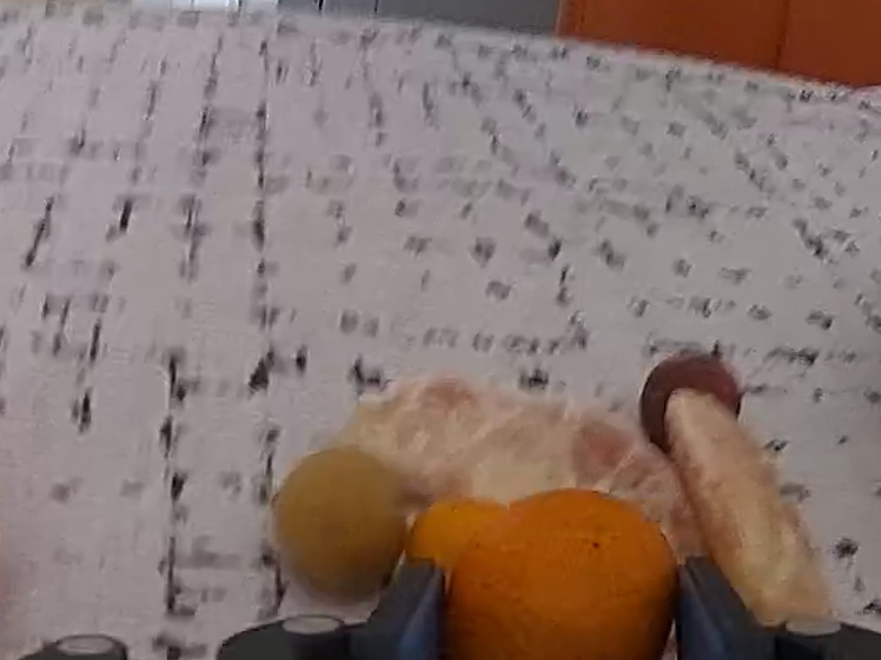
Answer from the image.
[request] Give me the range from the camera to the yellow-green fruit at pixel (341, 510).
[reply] 0.189 meters
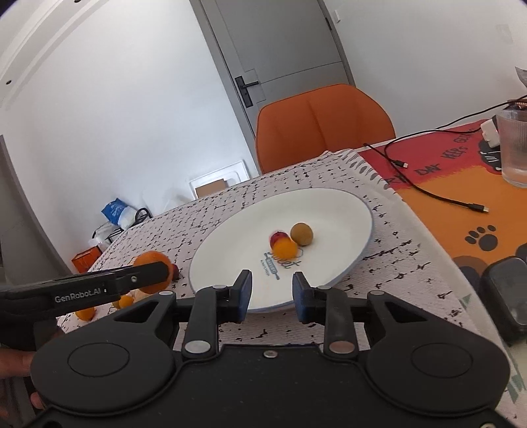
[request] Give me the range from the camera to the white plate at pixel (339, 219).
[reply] 0.277 meters
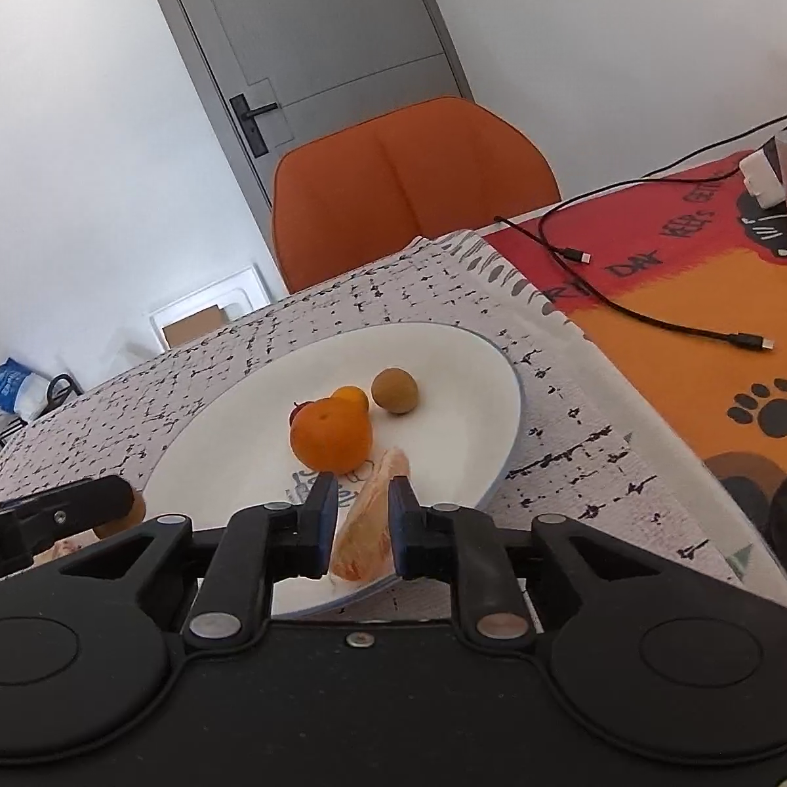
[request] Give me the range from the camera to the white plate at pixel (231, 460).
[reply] 0.288 meters
